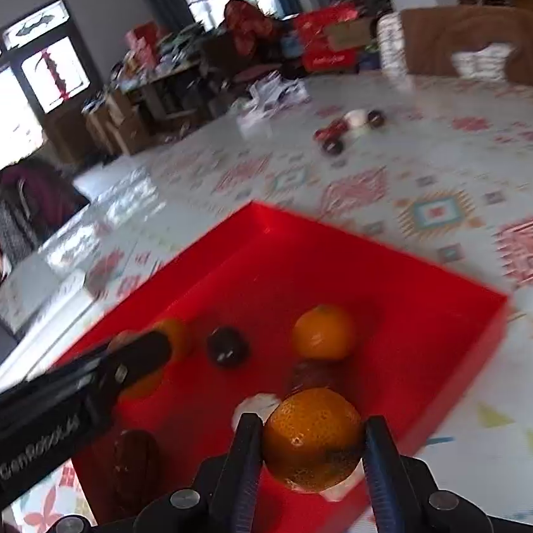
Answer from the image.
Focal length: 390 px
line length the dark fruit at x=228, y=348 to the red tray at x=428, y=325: 12 centimetres
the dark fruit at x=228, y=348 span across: 3 centimetres
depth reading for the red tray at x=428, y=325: 23 centimetres
